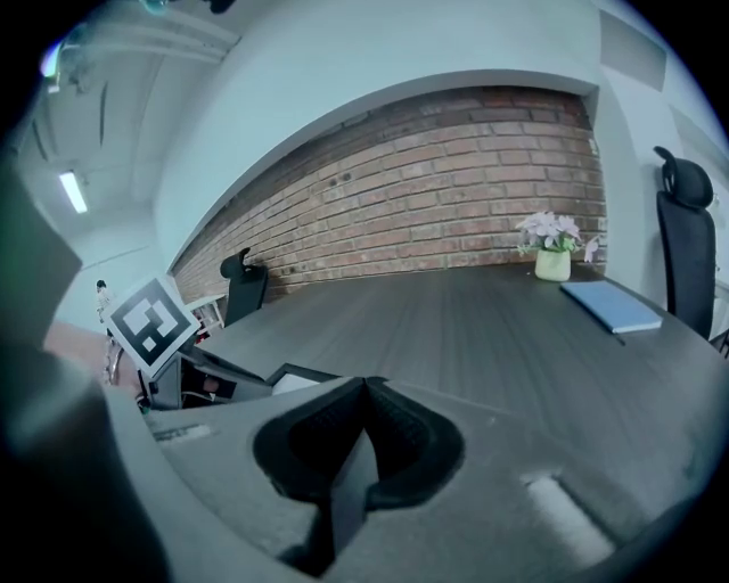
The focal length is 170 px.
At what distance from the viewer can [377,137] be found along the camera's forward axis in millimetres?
549

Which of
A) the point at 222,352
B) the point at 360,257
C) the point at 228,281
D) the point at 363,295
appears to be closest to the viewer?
the point at 222,352

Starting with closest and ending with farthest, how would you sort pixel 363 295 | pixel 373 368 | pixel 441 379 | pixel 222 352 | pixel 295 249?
pixel 441 379
pixel 373 368
pixel 222 352
pixel 363 295
pixel 295 249

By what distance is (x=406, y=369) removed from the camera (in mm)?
212

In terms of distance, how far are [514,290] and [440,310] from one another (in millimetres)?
205

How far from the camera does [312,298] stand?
0.610m

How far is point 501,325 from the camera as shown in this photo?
9.58 inches

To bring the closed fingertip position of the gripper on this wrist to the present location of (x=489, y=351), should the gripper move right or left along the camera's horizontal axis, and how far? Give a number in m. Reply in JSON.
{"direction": "right", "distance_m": 0.176}

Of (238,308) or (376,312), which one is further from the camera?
(238,308)

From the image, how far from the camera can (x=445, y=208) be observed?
56.1cm

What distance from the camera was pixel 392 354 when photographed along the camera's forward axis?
24.6 centimetres

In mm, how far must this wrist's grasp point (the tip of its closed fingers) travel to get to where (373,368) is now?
133

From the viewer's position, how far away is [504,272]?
465 millimetres

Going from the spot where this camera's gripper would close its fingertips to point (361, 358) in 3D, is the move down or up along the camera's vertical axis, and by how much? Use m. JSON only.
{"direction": "down", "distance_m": 0.050}

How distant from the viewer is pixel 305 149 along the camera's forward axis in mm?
669

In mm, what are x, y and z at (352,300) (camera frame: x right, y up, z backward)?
(-42, -28, -515)

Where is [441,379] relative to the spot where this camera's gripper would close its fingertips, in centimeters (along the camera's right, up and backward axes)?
(9.6, -5.3, -7.5)

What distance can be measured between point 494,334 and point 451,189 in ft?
1.759

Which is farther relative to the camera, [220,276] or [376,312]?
[220,276]

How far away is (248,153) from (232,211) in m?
0.545

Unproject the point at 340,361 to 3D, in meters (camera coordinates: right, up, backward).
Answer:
(-0.041, -0.110, -0.254)

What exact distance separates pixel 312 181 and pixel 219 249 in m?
1.201

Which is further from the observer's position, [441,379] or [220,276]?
[220,276]

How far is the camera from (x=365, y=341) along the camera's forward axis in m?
0.295

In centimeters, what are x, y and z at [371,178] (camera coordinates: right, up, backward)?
(2.2, 45.3, -62.1)

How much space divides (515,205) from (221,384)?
84.2 centimetres

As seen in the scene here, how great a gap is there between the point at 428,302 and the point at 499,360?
220 mm
